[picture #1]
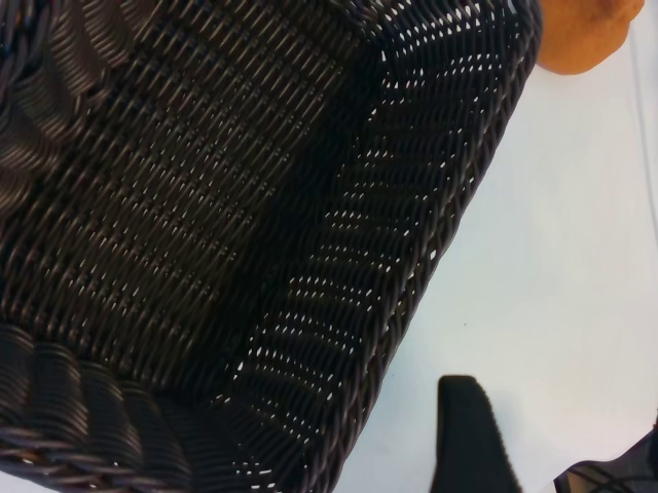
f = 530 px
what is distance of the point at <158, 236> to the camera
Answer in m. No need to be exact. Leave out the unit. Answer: 0.25
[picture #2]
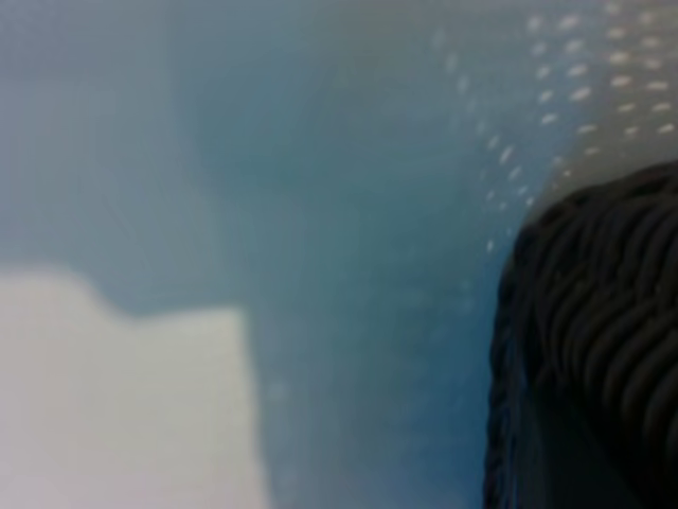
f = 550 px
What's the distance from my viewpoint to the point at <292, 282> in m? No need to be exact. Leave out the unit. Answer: 0.12
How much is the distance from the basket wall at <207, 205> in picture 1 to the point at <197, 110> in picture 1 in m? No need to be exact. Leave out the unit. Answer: 0.05
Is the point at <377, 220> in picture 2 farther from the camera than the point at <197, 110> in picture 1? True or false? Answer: False
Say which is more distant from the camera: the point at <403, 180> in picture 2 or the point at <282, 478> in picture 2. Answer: point at <282, 478> in picture 2
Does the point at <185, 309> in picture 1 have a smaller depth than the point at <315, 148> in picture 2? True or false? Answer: False
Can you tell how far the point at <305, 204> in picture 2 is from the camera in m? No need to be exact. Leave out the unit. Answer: 0.11
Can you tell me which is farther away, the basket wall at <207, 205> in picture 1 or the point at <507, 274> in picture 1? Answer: point at <507, 274> in picture 1
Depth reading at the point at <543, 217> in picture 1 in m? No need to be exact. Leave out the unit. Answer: 0.40
